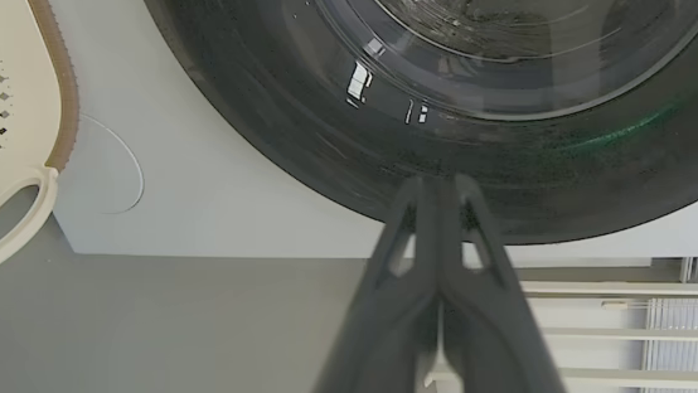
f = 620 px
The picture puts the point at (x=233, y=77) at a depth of 409 mm.
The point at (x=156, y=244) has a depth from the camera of 590 mm.
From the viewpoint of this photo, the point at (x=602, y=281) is 1474 mm away.
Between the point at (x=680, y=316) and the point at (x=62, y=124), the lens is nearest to the point at (x=62, y=124).
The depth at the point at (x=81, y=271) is 679 mm.
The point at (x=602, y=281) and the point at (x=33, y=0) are 1375 mm apart.
